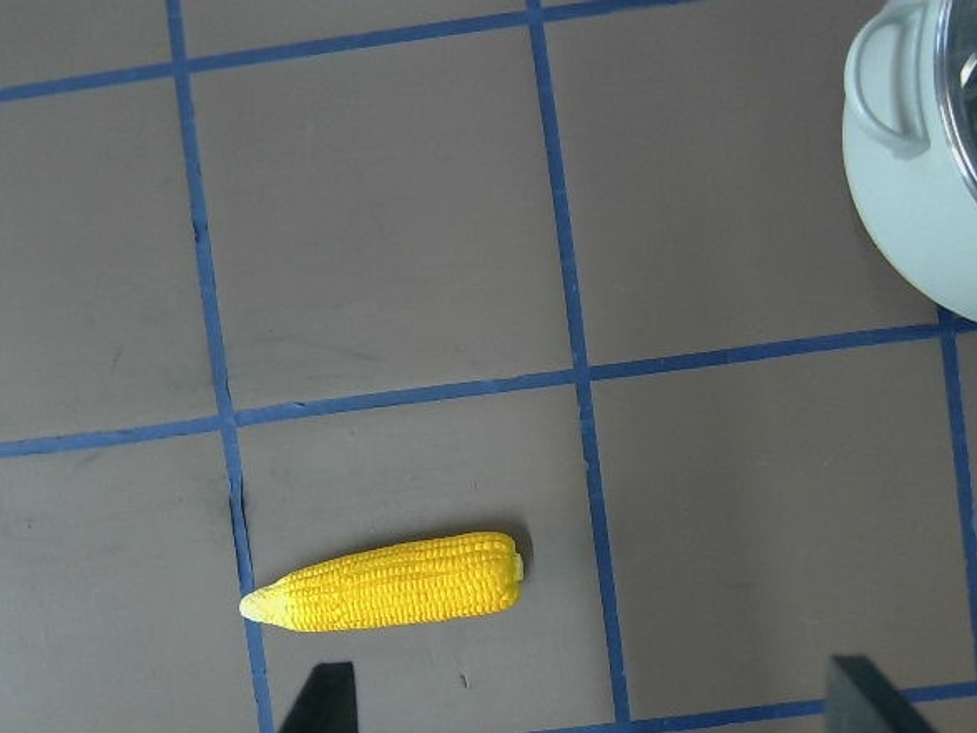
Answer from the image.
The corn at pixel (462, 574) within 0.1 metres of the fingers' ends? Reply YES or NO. NO.
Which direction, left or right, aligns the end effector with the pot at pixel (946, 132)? right
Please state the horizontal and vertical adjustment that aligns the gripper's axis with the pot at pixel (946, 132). The in-plane displacement from the gripper axis to the pot at pixel (946, 132) amounts to 18.8 centimetres to the right and 16.3 centimetres up.
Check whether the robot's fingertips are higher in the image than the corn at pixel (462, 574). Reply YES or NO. NO.
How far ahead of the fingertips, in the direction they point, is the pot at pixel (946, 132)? 22.0 centimetres along the approach axis.
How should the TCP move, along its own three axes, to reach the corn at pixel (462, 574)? Shift 5.0 centimetres to the left, 8.0 centimetres down and 30.1 centimetres forward.
